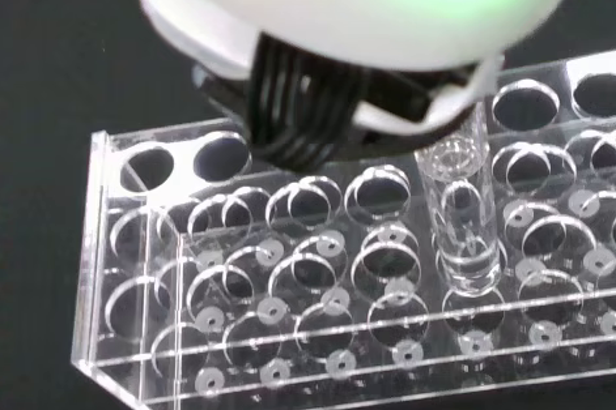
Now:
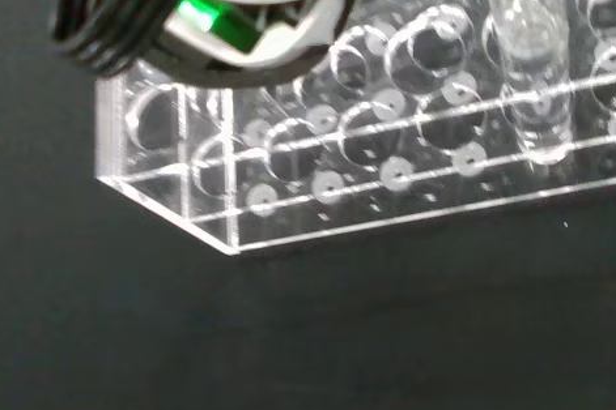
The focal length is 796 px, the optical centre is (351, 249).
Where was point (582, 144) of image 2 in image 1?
[509, 350]
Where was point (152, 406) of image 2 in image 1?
out of view
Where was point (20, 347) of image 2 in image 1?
out of view
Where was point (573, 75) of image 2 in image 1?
[496, 285]
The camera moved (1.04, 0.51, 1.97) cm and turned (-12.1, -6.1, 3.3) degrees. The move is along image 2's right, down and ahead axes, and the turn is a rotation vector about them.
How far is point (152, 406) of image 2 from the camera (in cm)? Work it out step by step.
In image 1: out of view, so can't triangulate
Depth by eye: about 27.1 cm
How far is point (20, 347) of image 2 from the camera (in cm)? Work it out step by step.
In image 1: out of view, so can't triangulate
Depth by eye: about 29.3 cm
